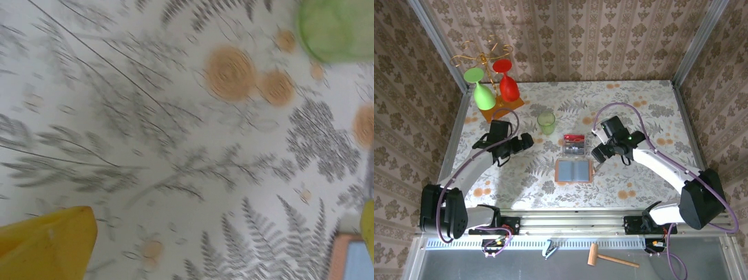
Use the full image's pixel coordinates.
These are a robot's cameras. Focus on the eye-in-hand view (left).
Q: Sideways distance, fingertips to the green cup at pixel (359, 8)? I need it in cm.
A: right: 7.8
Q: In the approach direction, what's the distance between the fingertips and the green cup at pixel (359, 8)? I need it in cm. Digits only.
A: 9.9
